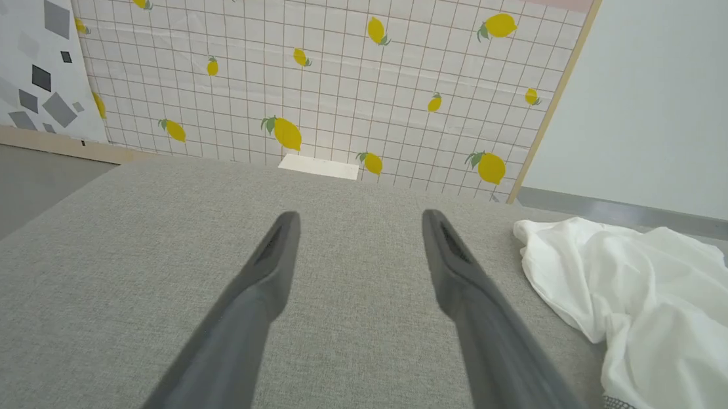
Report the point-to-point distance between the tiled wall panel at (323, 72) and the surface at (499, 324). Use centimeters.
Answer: around 83.9 cm
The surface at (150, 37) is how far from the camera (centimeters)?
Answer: around 78.8 cm
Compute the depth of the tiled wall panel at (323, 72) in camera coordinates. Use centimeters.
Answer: around 81.9 cm
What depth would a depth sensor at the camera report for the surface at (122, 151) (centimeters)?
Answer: around 98.0 cm
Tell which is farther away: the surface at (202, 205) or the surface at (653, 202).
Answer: the surface at (653, 202)
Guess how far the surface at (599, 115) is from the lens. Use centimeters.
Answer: around 102.8 cm
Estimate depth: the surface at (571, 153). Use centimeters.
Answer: around 109.8 cm
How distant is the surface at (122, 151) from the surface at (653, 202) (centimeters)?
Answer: around 184.1 cm
